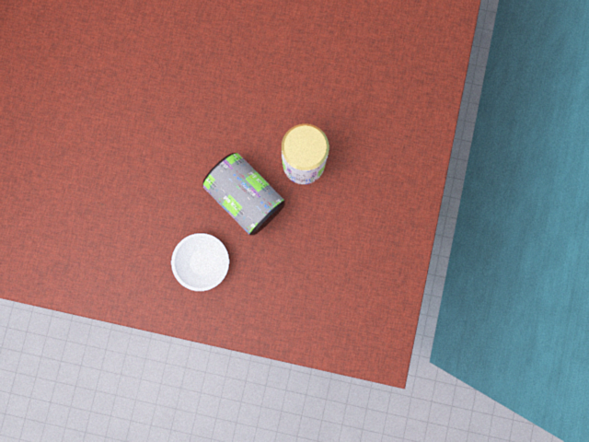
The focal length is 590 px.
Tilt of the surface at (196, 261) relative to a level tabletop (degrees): 0
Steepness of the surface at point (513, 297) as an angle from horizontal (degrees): 90
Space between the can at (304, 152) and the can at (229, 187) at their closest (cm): 3.2
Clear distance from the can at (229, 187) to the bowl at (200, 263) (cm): 4.1
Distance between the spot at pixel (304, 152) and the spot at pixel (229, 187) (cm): 12.5
